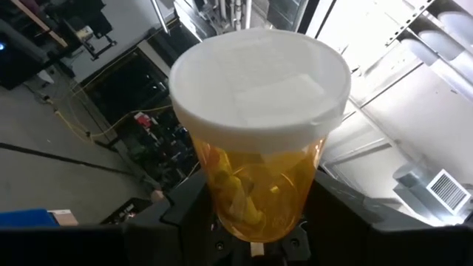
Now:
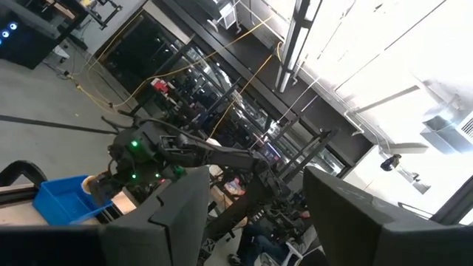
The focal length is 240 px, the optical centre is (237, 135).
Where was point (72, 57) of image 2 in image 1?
[56, 83]
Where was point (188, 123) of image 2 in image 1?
[167, 161]
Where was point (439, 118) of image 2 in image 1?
[410, 176]
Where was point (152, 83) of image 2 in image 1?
[135, 117]
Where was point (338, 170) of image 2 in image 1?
hidden
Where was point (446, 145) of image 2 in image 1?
[417, 203]
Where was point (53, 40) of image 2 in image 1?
[39, 63]
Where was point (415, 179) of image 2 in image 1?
hidden
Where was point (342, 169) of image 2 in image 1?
hidden
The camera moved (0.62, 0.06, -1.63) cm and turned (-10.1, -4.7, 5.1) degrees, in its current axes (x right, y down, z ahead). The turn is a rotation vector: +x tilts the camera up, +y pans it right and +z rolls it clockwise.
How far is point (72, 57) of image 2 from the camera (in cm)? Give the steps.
Match in image 1: (56, 83)
Lens distortion: small
With the camera's turn undone = (56, 83) rotated by (10.1, 4.7, -5.1) degrees = (72, 57)
Shift in x = 72 - 72 = 0 px, too small to triangulate
Estimated depth ≈ 425.7 cm
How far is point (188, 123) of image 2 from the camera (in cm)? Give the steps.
Match in image 1: (167, 161)
Lens distortion: small
With the camera's turn undone = (167, 161) rotated by (10.1, 4.7, -5.1) degrees = (189, 124)
Shift in x = 189 - 188 = 1 px, too small to triangulate
Estimated depth ≈ 444.8 cm
